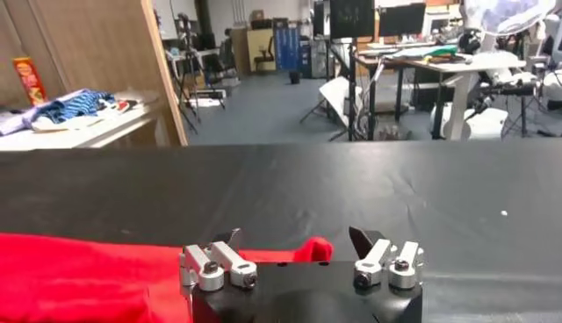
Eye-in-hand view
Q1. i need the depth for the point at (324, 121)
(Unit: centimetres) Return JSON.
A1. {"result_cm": 343.9}

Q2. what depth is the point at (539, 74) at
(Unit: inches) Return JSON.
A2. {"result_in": 45.7}

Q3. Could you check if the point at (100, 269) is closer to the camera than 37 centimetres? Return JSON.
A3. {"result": true}

